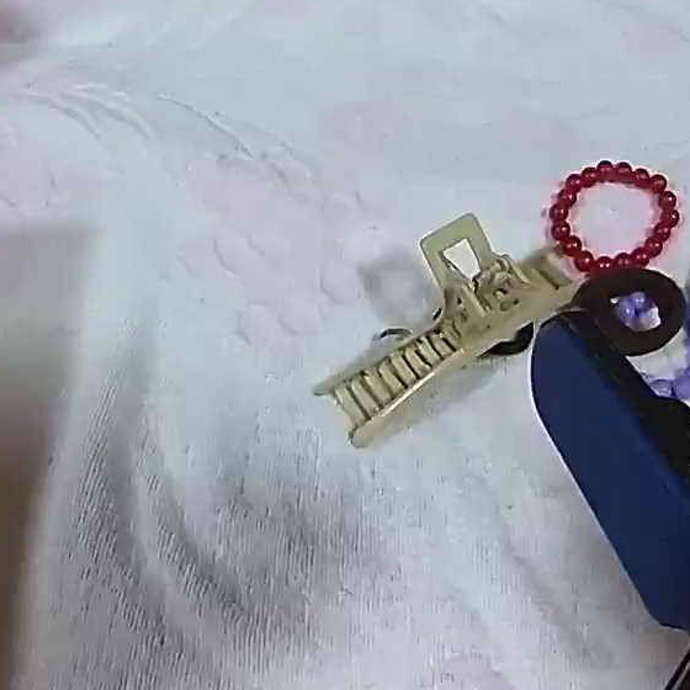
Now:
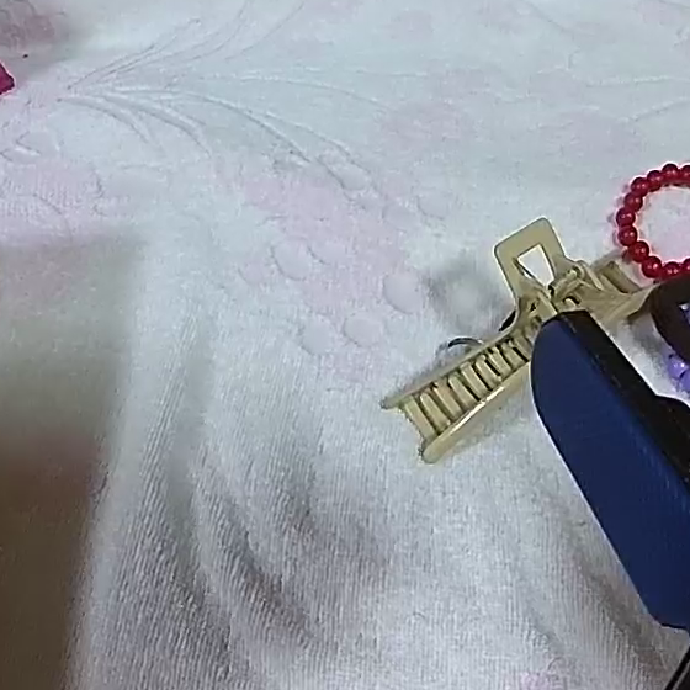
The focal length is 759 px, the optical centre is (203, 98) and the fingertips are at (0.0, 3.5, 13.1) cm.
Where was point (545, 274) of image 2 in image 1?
[470, 267]
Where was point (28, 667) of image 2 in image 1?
out of view
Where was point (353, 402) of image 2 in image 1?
[287, 387]
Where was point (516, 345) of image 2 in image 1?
[445, 336]
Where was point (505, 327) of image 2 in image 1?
[435, 318]
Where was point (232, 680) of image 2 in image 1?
[167, 650]
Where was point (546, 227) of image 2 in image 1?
[473, 221]
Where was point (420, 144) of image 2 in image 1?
[362, 141]
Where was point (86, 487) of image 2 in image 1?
[33, 466]
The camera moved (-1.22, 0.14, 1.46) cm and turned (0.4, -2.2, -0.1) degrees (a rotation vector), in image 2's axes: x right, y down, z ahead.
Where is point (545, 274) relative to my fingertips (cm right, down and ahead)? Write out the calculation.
Same point in image 1: (470, 267)
Lens distortion: too large to triangulate
Depth ≈ 27.6 cm
Right of the camera ≈ 13.7 cm
Down from the camera ≈ 7.0 cm
Offset = (right, down, depth) - fingertips = (13.7, 7.0, 27.6) - (0.0, 3.5, 13.1) = (13.7, 3.5, 14.5) cm
If I closed now, would that point be between the fingertips? no
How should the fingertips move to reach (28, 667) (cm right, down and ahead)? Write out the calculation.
Same point in image 1: out of view, so can't triangulate
Depth ≈ 18.0 cm
Right of the camera ≈ -5.4 cm
Down from the camera ≈ 17.5 cm
Offset = (right, down, depth) - fingertips = (-5.4, 17.5, 18.0) - (0.0, 3.5, 13.1) = (-5.4, 14.0, 4.9) cm
If I closed now, would that point be between the fingertips? no
